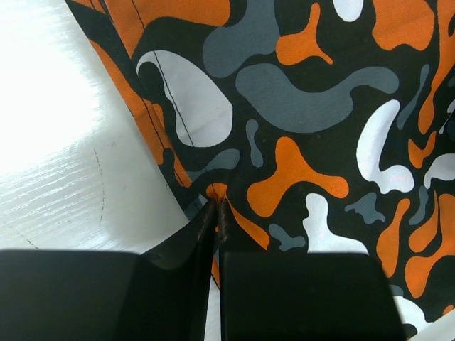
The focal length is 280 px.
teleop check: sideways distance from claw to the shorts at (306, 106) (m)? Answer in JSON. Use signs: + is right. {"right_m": 0.048}
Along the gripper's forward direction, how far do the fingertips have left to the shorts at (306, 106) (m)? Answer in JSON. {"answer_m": 0.031}
